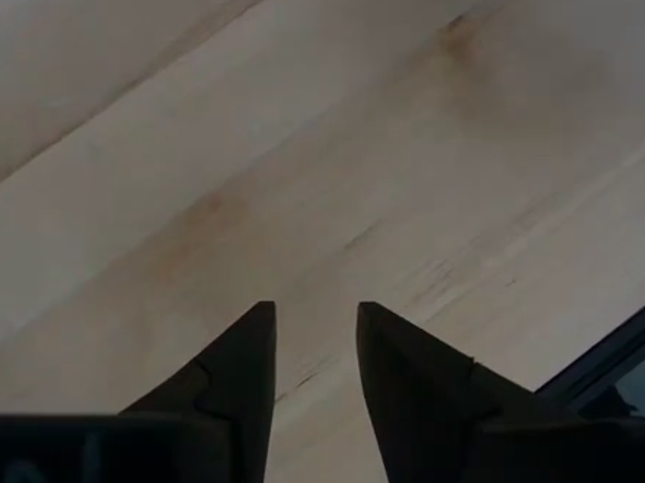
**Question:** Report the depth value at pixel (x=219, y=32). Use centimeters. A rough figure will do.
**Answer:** 17 centimeters

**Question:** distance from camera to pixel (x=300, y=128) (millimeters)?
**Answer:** 179 millimeters

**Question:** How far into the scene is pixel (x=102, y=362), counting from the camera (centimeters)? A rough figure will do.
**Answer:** 17 centimeters

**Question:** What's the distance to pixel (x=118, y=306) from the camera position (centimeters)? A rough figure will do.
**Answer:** 17 centimeters

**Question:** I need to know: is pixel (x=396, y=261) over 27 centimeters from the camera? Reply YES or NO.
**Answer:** NO

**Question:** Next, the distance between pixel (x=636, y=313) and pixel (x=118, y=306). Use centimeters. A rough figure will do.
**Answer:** 22 centimeters

